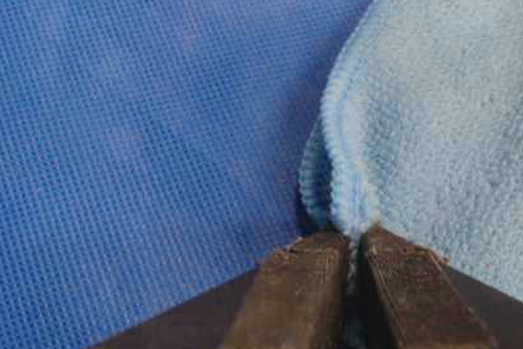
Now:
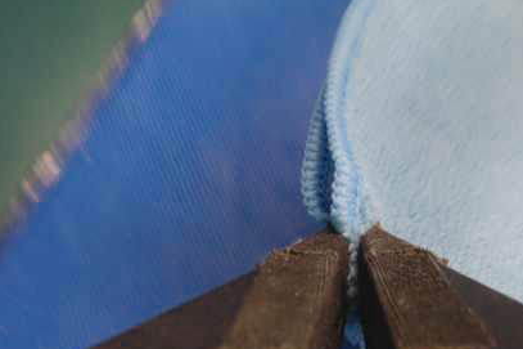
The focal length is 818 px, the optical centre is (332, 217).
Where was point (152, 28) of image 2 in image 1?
out of view
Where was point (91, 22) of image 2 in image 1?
out of view
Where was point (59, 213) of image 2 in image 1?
out of view
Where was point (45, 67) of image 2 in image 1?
out of view
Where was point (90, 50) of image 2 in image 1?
out of view
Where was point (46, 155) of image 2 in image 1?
out of view
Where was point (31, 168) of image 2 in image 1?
out of view
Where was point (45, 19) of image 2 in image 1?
out of view
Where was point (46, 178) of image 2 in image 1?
out of view
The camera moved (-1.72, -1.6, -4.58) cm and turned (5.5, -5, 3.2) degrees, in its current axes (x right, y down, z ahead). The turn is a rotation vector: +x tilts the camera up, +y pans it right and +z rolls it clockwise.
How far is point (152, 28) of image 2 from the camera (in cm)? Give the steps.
In image 1: out of view, so can't triangulate
Estimated depth ≈ 26.4 cm
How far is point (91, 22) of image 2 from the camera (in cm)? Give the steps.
In image 1: out of view, so can't triangulate
Estimated depth ≈ 26.7 cm
